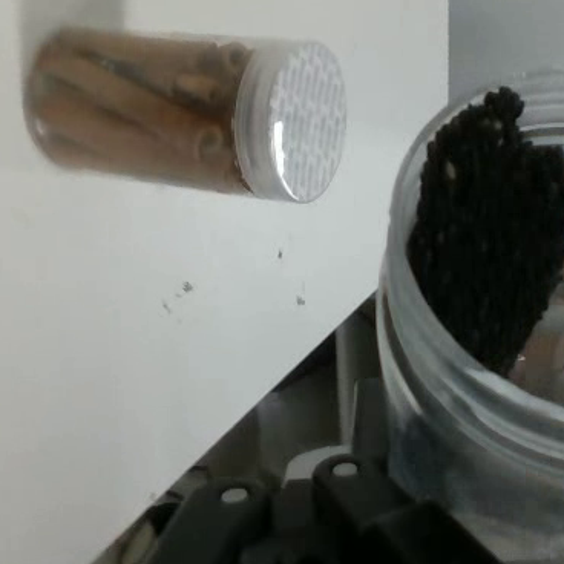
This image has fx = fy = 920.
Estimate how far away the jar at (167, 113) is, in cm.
38.1
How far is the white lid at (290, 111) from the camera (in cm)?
34.6
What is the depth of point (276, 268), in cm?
59.9
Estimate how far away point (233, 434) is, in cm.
152.6
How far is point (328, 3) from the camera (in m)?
0.607
